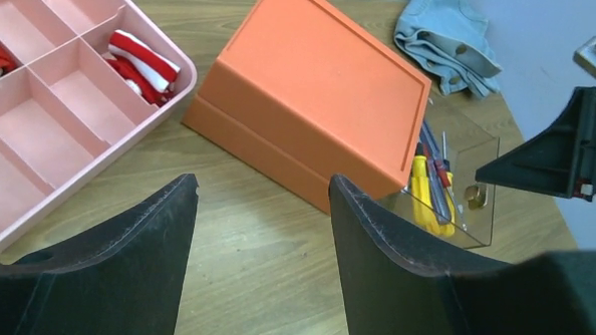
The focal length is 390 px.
Operator: Gripper needs to go left or right to reach the pink tray at (x=37, y=132)? Answer in JSON.
Robot: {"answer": "left"}
Operator: Depth estimate for the pink tray at (x=37, y=132), please. Give it in cm. Answer in JSON.
Robot: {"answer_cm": 40.7}
